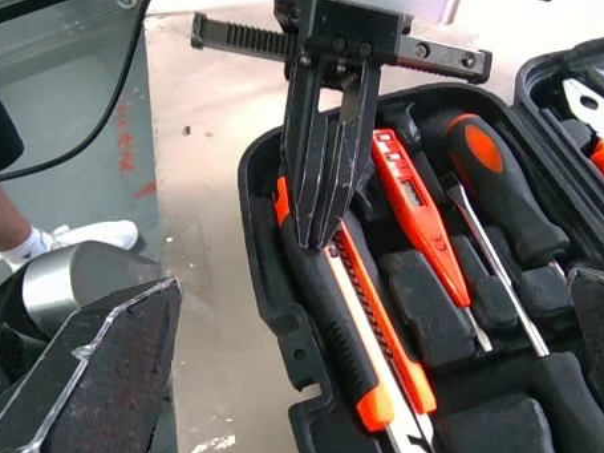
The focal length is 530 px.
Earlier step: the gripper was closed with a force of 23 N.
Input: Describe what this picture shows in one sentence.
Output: A robot gripper reaches down into an open black tool case holding orange and black hand tools on a light-coloured table.
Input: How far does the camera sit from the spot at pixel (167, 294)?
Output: 96 millimeters
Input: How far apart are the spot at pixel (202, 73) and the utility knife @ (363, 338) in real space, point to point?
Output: 218 millimeters
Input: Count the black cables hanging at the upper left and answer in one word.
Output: One
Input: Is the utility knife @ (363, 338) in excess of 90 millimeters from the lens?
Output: yes
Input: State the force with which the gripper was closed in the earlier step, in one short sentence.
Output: The gripper was closed with a force of 23 N.
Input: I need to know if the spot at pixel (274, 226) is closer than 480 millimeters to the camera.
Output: yes
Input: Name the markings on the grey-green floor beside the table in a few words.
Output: Red smudges
